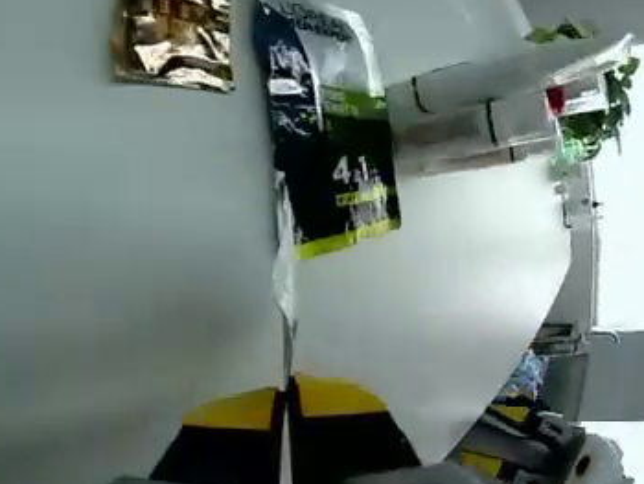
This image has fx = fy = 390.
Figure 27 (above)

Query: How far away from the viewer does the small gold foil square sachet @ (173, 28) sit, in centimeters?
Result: Approximately 14.3 centimeters
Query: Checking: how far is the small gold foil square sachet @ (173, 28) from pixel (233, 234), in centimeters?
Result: Approximately 9.8 centimeters
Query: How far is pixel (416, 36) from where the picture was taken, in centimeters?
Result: Approximately 33.9 centimeters
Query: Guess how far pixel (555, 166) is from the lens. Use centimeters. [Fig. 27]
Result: Approximately 112.3 centimeters
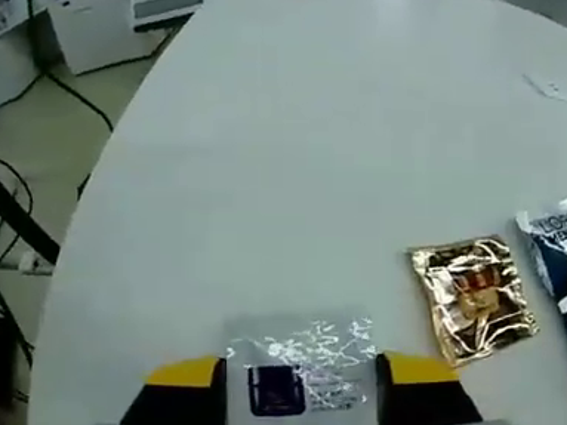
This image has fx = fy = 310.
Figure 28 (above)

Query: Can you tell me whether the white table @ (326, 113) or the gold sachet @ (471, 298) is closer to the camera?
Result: The gold sachet
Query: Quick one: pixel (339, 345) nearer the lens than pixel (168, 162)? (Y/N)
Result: Y
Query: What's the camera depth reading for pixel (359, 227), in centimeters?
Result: Approximately 16.1 centimeters
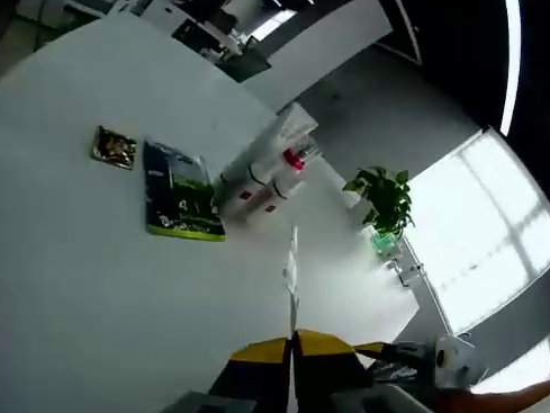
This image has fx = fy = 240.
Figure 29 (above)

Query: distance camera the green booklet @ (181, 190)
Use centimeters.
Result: Approximately 29.6 centimeters
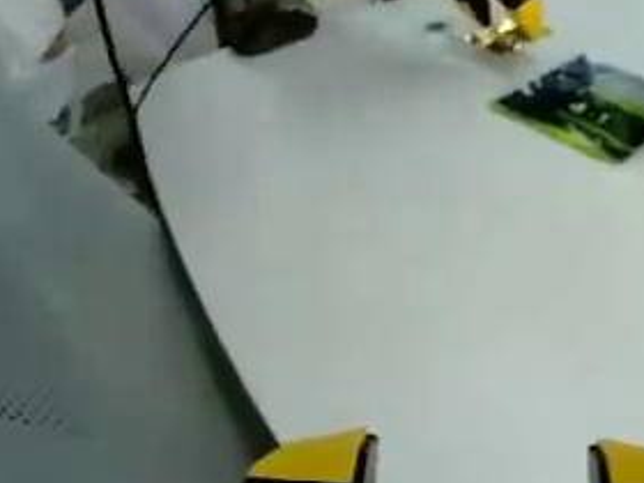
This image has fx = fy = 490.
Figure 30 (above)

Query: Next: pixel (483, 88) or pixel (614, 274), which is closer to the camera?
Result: Pixel (614, 274)
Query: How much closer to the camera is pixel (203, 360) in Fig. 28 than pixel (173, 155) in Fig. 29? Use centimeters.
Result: 22.4 centimeters
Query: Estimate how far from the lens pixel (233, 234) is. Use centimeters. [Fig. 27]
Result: Approximately 17.4 centimeters
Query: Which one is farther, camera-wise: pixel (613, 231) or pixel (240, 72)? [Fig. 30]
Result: Pixel (240, 72)
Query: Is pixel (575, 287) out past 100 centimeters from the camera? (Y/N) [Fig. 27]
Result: Y
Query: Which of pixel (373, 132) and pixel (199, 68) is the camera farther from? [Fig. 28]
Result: Pixel (199, 68)
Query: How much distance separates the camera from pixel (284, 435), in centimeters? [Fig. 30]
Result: Approximately 19.2 centimeters
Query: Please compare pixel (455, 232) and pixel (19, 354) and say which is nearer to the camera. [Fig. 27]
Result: Pixel (19, 354)
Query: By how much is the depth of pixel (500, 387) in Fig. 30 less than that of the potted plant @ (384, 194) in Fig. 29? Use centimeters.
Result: 85.2 centimeters
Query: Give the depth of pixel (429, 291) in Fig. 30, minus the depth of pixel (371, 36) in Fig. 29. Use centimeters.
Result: -206.5 centimeters
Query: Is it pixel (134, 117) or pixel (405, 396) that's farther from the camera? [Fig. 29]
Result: Pixel (134, 117)
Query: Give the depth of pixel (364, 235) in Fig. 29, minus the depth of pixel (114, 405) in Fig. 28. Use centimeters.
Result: 104.4 centimeters
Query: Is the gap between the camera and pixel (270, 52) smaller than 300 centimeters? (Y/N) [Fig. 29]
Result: Y
